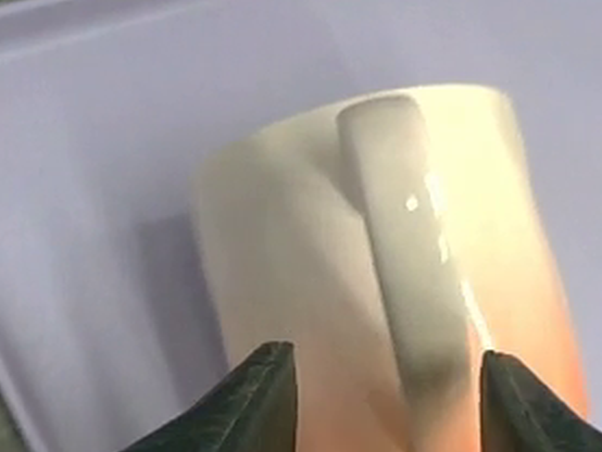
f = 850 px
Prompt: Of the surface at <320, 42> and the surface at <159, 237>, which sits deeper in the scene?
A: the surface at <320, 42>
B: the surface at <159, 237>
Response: A

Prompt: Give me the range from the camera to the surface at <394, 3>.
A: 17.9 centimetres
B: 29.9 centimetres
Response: B

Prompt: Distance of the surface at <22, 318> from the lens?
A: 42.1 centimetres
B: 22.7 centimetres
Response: B

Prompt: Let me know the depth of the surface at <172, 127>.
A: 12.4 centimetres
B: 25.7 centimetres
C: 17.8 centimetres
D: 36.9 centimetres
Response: B

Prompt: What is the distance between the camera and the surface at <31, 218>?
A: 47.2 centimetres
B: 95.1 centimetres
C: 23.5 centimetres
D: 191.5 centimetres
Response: C

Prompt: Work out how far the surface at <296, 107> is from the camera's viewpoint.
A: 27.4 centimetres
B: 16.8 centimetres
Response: A

